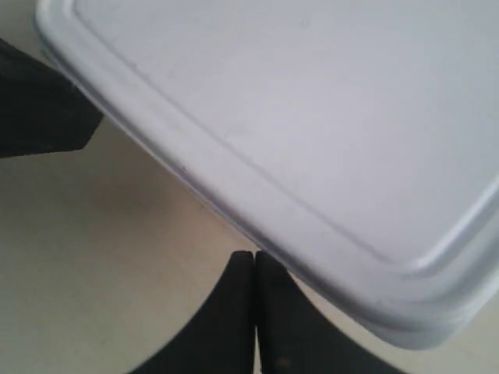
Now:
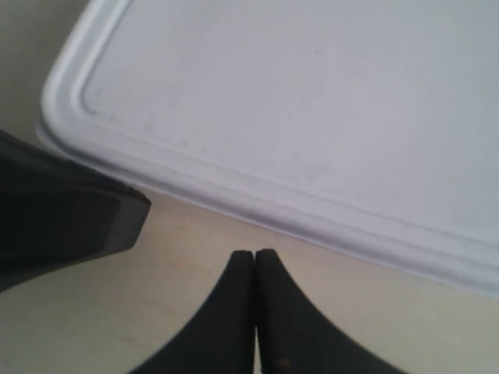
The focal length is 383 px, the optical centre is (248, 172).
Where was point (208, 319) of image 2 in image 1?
on the gripper
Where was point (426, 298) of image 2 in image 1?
out of view
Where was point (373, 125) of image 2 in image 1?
out of view
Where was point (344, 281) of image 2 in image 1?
out of view
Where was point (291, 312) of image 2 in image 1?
on the gripper
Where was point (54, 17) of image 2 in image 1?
out of view
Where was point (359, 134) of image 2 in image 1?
out of view
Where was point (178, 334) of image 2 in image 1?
on the gripper
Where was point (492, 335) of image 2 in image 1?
out of view
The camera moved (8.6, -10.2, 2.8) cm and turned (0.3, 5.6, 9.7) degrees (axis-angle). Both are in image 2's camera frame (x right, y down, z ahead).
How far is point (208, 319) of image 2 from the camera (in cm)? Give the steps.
Match in image 1: it moves with the camera, so can't triangulate
Depth ≈ 7.9 cm
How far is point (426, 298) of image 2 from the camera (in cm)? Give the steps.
Match in image 1: out of view, so can't triangulate
Depth ≈ 16.9 cm
